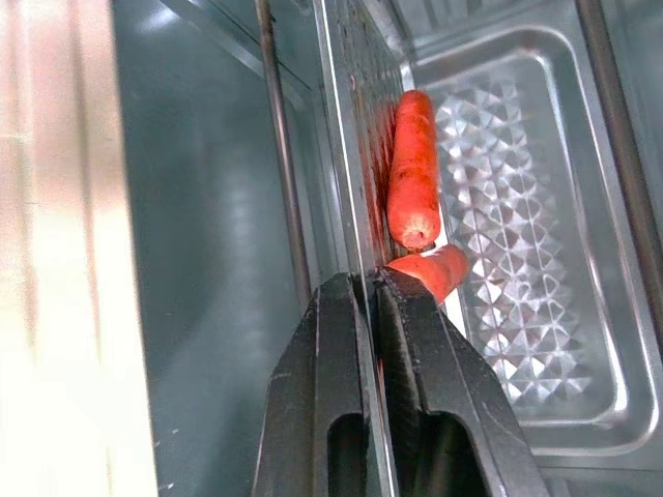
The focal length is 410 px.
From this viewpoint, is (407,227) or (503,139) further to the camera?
(503,139)

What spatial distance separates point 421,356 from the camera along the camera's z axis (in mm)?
64

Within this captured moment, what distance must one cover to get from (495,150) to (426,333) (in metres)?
0.200

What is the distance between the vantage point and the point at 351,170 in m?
0.098

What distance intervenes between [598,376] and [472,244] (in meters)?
0.091

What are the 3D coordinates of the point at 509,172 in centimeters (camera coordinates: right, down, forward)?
(10.5, -4.3, 23.3)

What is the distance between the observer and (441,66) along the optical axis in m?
0.243

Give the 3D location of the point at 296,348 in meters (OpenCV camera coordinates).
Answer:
(-0.005, 0.017, 0.068)

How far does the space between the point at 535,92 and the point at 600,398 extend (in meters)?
0.168

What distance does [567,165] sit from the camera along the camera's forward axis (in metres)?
0.223

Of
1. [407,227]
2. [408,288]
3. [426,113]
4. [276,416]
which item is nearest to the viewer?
[276,416]

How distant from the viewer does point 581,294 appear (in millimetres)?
213

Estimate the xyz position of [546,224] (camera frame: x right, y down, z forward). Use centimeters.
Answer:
(12.1, -1.3, 22.4)

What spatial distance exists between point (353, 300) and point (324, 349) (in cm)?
1.3

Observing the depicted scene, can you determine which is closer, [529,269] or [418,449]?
[418,449]

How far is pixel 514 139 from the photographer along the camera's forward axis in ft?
0.768

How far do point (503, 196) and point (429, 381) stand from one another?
0.198 meters

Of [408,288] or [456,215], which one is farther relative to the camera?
[456,215]

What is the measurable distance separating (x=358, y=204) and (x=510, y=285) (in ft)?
0.528

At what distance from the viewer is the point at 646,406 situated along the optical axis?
0.642 ft

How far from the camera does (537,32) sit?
223mm

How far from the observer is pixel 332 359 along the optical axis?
0.065 metres

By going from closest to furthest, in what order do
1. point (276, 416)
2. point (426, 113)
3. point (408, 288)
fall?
point (276, 416) → point (408, 288) → point (426, 113)
